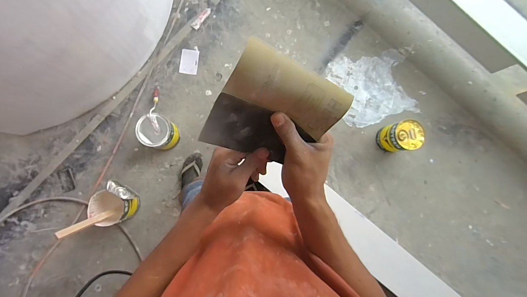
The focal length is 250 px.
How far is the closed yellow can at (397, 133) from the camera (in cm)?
138.6
